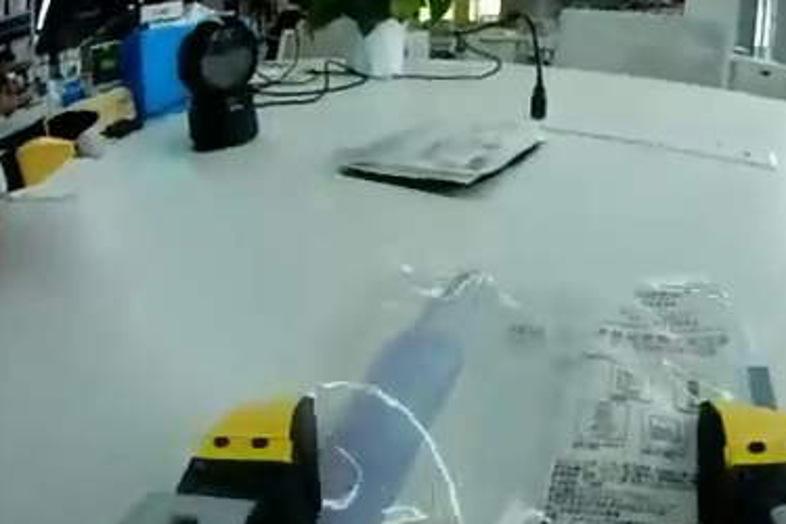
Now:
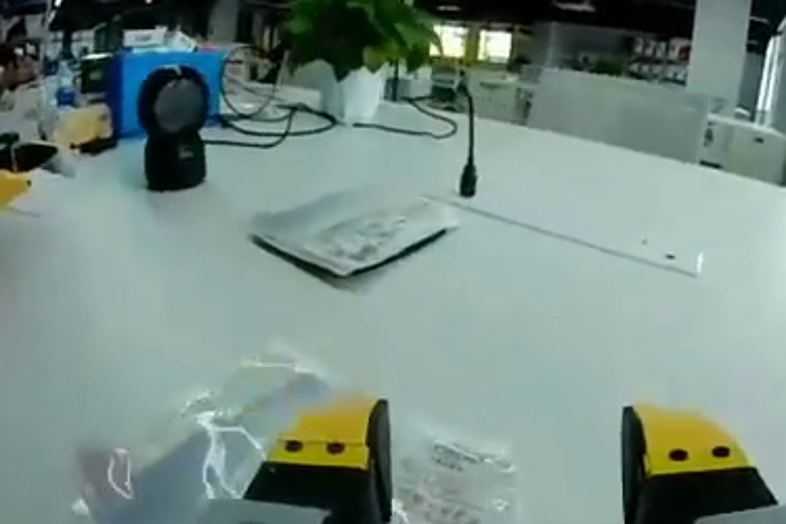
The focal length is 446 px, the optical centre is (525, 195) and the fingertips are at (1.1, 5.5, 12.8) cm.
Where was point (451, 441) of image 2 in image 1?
[653, 285]
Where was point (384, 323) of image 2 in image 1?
[527, 220]
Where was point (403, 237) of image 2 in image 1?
[508, 148]
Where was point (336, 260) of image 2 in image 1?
[454, 171]
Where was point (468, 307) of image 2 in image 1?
[598, 199]
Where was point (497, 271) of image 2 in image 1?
[605, 171]
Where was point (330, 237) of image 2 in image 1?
[433, 155]
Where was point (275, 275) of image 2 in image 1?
[383, 198]
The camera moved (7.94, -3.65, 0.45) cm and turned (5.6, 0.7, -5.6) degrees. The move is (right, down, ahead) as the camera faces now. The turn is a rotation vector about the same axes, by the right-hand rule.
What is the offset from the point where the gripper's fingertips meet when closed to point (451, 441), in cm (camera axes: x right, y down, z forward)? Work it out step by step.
Same point in image 1: (653, 285)
Lens distortion: too large to triangulate
Depth ≈ 16.7 cm
Right of the camera ≈ -3.1 cm
Down from the camera ≈ 10.5 cm
Offset = (right, down, depth) - fingertips = (-3.1, 10.5, 16.7) - (1.1, 5.5, 12.8) = (-4.2, 5.0, 3.9) cm
Between the fingers? no
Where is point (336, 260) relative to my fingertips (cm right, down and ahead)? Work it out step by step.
Same point in image 1: (454, 171)
Lens distortion: too large to triangulate
Depth ≈ 28.7 cm
Right of the camera ≈ -13.1 cm
Down from the camera ≈ 4.5 cm
Offset = (right, down, depth) - fingertips = (-13.1, 4.5, 28.7) - (1.1, 5.5, 12.8) = (-14.2, -1.0, 15.9) cm
Between the fingers? no
